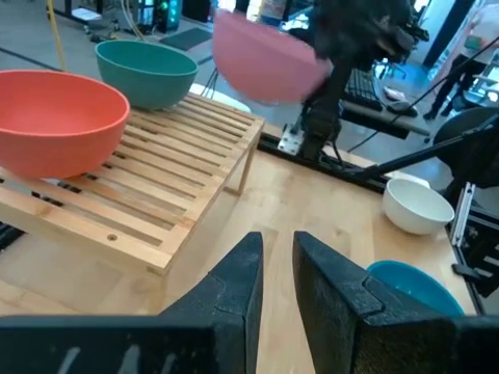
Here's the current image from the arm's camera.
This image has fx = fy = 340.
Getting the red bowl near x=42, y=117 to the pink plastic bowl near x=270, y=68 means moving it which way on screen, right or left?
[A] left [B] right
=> [B]
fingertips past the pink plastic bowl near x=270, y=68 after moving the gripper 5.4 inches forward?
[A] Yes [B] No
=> [B]
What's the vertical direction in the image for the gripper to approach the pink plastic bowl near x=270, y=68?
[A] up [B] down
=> [A]
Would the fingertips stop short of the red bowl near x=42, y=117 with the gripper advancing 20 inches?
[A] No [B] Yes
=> [A]
